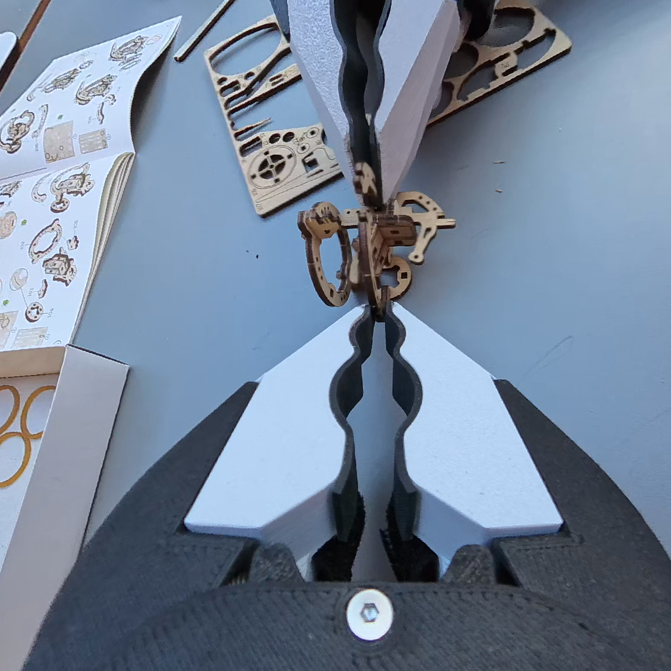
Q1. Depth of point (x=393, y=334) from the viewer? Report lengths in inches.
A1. approximately 4.8 in

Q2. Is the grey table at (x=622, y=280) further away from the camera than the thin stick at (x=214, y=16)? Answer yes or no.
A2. no

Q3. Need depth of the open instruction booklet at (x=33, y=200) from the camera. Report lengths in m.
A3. approximately 0.290 m

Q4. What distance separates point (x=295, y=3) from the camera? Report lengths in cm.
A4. approximately 14.6 cm

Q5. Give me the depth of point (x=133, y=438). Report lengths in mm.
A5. approximately 197 mm

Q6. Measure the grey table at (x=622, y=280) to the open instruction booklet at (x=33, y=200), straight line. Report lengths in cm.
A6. approximately 35.1 cm

